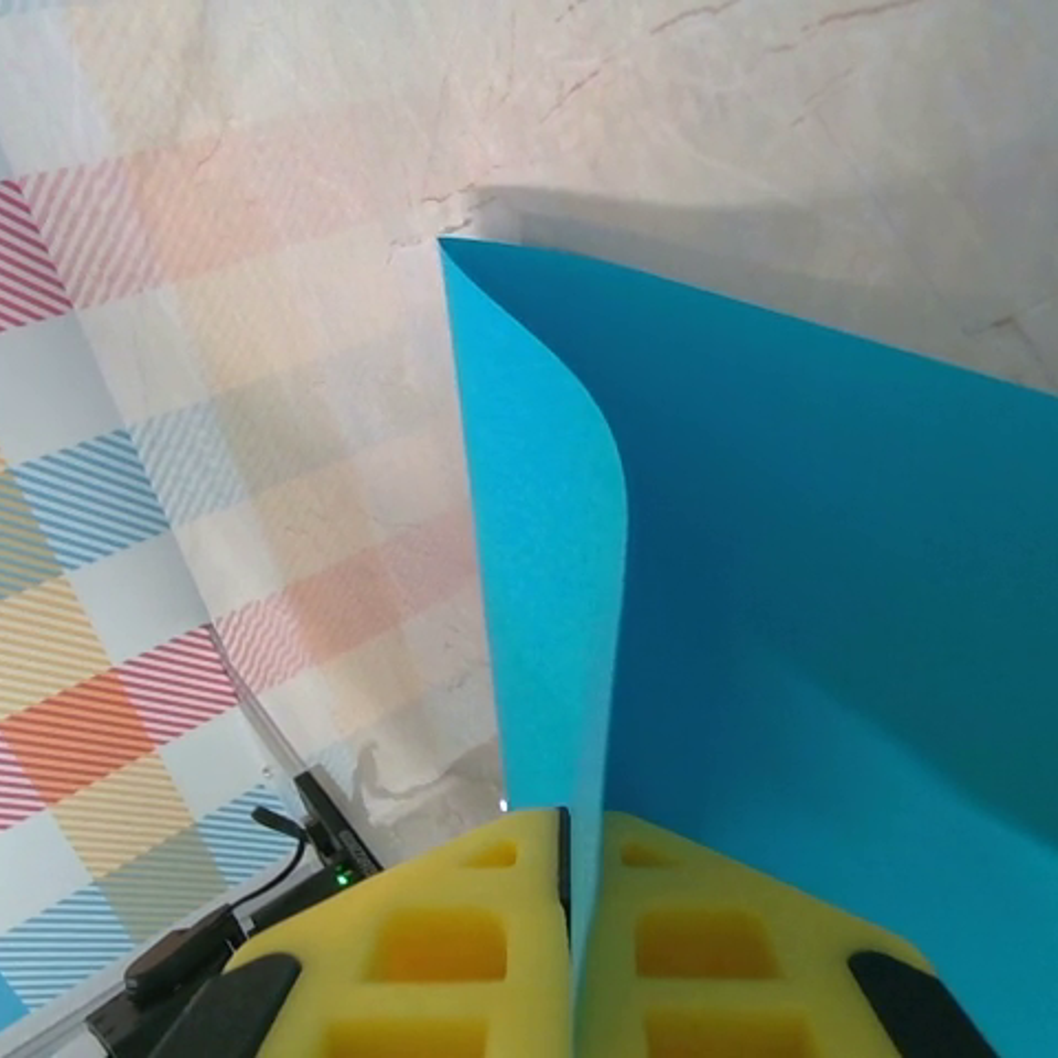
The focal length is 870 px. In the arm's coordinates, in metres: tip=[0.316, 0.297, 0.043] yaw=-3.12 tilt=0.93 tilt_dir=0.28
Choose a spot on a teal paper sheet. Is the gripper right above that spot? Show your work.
Teal paper sheet: pixel (900, 627)
Spot straight below the gripper: (695, 770)
Gap right in the picture: about 0.015 m
Gap up in the picture: about 0.029 m
Picture right, in the arm's axes = (cos(yaw), sin(yaw)) = (cos(-3.12), sin(-3.12)) = (-1.000, -0.022)
Picture up, in the arm's axes = (-sin(yaw), cos(yaw)) = (0.022, -1.000)
Move = gap right * picture right + gap up * picture up = 0.015 * (-1.000, -0.022) + 0.029 * (0.022, -1.000) = (-0.014, -0.029) m
Target = tip + move = (0.316, 0.297) + (-0.014, -0.029) = (0.302, 0.268) m
Distance to move = sqrt((-0.014)^2 + (-0.029)^2) = 0.032 m
Lined up (within 0.02 m)? 0.032 >= 0.02, so no
